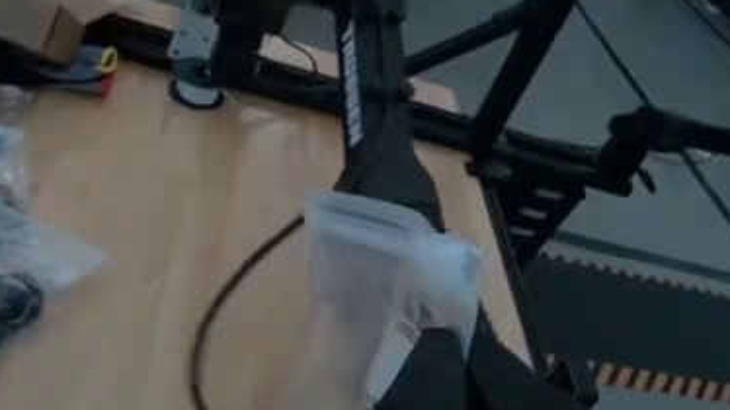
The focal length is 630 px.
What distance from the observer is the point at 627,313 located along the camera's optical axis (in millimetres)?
1965

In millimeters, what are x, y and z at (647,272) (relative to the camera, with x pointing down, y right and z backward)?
(245, 1029, -2230)

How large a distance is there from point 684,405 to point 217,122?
162.1 cm

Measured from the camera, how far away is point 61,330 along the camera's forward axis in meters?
0.509

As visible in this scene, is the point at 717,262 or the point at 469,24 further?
the point at 469,24

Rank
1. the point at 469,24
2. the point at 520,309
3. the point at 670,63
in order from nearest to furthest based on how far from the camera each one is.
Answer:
the point at 520,309 → the point at 469,24 → the point at 670,63

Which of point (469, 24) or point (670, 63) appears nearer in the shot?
point (469, 24)

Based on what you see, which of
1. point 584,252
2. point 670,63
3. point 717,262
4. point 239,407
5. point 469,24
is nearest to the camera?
point 239,407

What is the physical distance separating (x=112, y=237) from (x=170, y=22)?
1.396 ft

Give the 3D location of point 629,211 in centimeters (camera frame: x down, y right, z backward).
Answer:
(2.8, 108.1, -251.6)

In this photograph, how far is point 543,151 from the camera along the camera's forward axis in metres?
0.982

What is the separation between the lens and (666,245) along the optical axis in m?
2.407

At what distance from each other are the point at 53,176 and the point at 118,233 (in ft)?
0.305

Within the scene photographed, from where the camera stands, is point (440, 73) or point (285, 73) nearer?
point (285, 73)

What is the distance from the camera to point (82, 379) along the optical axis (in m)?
0.483

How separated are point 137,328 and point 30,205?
0.167m

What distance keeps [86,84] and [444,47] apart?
43.1 cm

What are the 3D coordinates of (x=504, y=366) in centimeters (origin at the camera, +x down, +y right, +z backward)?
(2.3, 2.0, -8.6)

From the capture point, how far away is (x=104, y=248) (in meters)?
0.583

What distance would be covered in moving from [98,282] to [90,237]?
0.053 meters

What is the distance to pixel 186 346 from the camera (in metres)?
0.535

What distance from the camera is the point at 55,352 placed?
492mm

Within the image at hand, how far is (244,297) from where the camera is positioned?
596 millimetres
